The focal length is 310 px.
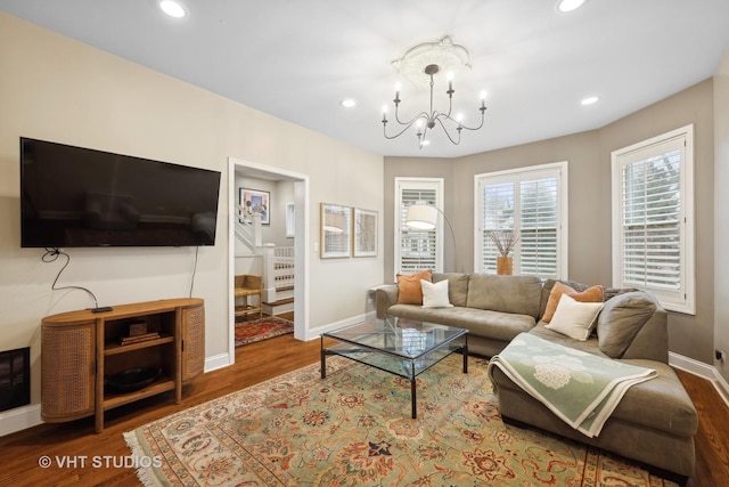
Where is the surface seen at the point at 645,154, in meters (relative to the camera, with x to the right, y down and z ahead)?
(3.00, -0.95, 3.31)

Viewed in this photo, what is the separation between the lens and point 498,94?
9.75ft

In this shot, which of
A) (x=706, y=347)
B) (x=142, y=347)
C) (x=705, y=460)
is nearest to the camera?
(x=705, y=460)

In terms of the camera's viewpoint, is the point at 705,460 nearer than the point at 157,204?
Yes

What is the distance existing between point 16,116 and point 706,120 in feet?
17.6

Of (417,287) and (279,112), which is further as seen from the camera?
(417,287)

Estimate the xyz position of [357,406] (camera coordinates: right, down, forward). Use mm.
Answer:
(-55, 1218, 2322)

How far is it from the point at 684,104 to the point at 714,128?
1.32 ft

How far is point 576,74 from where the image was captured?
264 cm

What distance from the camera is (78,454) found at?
5.97ft

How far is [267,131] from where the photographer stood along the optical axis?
3482 millimetres

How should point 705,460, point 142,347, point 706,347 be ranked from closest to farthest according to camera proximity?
point 705,460 → point 142,347 → point 706,347

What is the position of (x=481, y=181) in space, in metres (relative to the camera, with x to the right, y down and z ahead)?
(1.82, -0.96, 4.84)

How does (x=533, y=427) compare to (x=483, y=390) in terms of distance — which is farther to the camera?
(x=483, y=390)

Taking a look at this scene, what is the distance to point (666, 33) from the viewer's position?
2.13 m

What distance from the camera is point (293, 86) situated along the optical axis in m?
2.86

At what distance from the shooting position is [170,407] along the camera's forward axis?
233 centimetres

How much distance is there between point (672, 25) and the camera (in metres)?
2.05

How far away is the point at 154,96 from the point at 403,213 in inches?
139

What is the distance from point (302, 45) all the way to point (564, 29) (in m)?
1.80

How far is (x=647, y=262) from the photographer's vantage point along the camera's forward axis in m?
3.28

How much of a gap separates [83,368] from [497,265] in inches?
165

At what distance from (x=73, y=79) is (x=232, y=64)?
110cm
